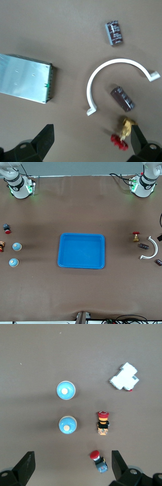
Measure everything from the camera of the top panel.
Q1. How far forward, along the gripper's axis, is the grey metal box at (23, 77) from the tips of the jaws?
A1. 152 mm from the fingertips.

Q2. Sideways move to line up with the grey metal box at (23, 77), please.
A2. 174 mm left to line up with the grey metal box at (23, 77).

